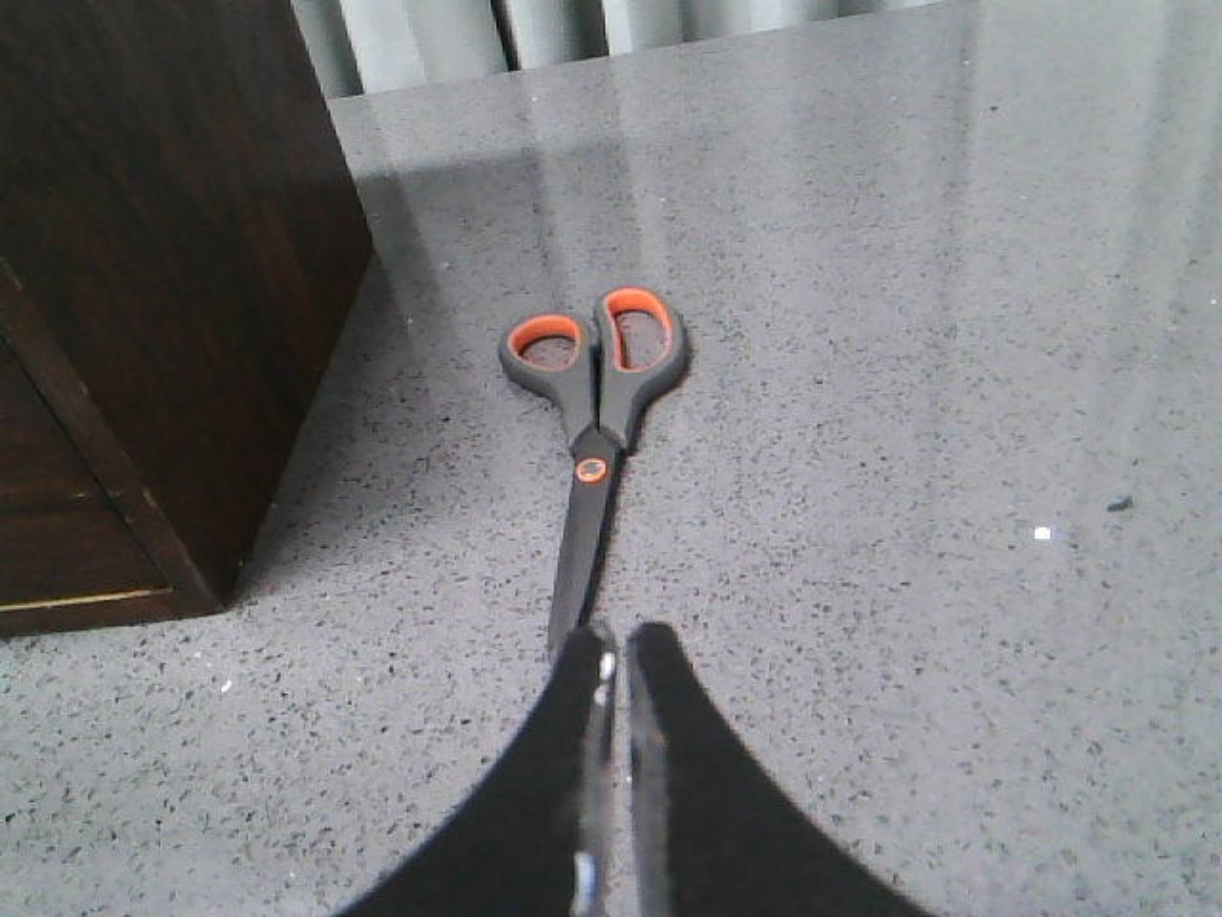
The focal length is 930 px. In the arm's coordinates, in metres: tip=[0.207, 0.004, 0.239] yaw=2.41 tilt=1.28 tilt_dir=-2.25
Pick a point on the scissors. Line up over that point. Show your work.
Scissors: at (600, 392)
Spot straight below the gripper: below the picture
Gap right in the picture ≈ -0.023 m
Gap up in the picture ≈ 0.229 m
Picture right, in the arm's axes = (cos(yaw), sin(yaw)) = (cos(2.41), sin(2.41)) = (-0.744, 0.668)
Picture up, in the arm's axes = (-sin(yaw), cos(yaw)) = (-0.668, -0.744)
Move = gap right * picture right + gap up * picture up = -0.023 * (-0.744, 0.668) + 0.229 * (-0.668, -0.744) = (-0.136, -0.186) m
Goal = tip + move = (0.207, 0.004) + (-0.136, -0.186) = (0.071, -0.182) m
Length of the move = sqrt((-0.136)^2 + (-0.186)^2) = 0.230 m
Lined up before moving (within 0.02 m)? 0.230 >= 0.02, so no
